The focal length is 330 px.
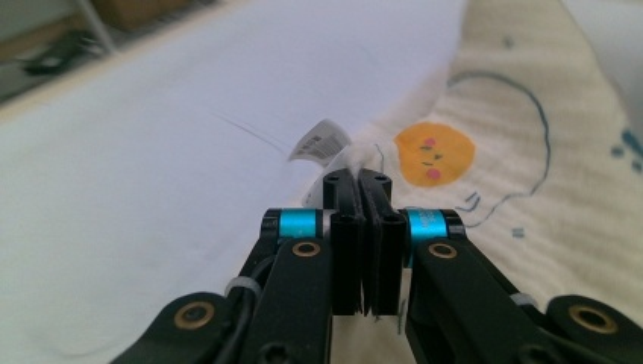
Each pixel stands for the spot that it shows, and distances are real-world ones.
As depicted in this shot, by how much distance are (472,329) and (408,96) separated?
20.4cm

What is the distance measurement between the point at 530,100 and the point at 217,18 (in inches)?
12.39

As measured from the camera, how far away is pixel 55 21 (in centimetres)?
176.4

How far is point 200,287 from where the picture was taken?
15.1cm

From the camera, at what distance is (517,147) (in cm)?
18.2

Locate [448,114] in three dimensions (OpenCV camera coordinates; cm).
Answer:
(7.9, -4.3, 20.7)

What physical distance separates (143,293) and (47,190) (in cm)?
11.1

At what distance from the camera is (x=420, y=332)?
2.82 inches

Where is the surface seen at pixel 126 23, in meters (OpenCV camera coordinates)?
(-1.150, -0.934, 1.922)

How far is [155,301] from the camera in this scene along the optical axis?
14.9 cm

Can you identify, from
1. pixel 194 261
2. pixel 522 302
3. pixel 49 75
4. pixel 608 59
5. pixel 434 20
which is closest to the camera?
pixel 522 302

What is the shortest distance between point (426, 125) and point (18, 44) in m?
2.453

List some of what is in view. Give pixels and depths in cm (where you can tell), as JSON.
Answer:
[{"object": "cloth", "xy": [517, 152], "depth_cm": 18.1}, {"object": "small white care tag", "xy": [319, 140]}]

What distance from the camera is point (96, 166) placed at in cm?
21.2

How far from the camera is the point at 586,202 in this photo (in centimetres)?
15.9

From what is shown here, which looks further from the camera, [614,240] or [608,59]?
[608,59]

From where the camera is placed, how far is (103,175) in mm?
207

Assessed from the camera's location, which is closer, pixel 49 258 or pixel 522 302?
pixel 522 302
